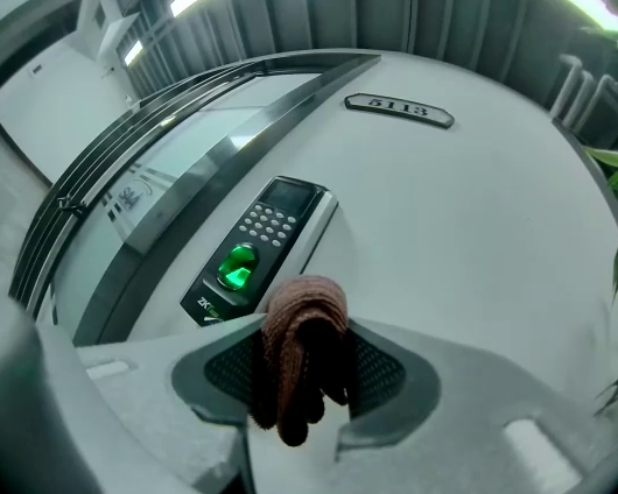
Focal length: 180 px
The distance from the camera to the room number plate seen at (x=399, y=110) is 12.0 inches.
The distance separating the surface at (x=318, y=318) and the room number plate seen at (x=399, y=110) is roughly 17.9 inches.
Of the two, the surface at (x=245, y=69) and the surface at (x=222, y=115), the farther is the surface at (x=245, y=69).
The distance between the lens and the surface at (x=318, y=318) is 3.2 inches.
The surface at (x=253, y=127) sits 10.4 inches from the camera.
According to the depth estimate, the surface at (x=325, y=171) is 9.4 inches from the camera.
